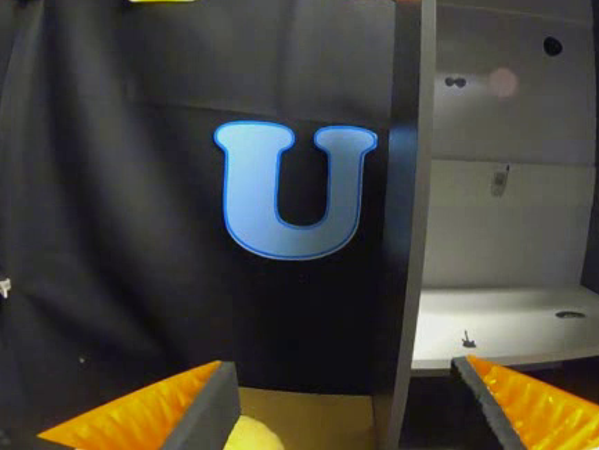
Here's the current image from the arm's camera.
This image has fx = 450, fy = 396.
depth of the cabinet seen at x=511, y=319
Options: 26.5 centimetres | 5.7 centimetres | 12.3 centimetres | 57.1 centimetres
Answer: 57.1 centimetres
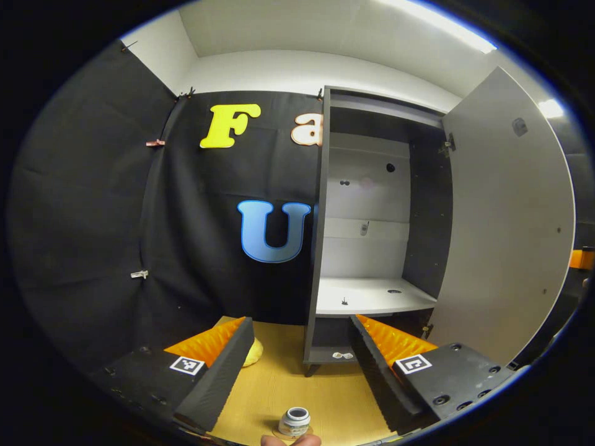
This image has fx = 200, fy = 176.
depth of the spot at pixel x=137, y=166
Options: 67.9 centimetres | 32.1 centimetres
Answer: 67.9 centimetres
